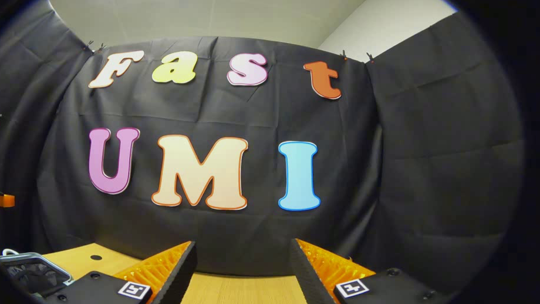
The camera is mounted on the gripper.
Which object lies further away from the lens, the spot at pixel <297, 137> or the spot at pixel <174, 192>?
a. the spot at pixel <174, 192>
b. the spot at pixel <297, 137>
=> b
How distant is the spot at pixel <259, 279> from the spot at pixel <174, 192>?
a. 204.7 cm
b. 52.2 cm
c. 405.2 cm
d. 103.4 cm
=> b
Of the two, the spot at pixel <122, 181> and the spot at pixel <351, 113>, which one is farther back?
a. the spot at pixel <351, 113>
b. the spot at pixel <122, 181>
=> a
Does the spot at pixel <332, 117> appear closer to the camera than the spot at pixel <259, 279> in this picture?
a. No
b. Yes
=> a
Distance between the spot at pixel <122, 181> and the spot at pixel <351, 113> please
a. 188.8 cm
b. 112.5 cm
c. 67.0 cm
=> b
